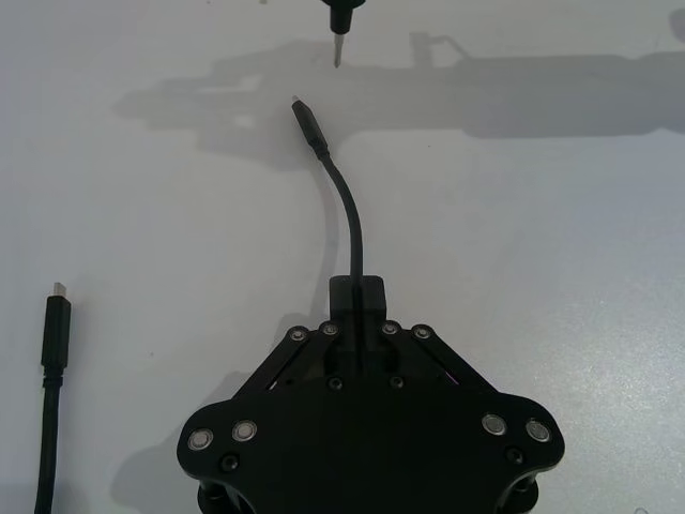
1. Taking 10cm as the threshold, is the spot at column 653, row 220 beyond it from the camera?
yes
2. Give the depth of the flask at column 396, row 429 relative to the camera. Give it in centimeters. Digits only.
can't see any flask
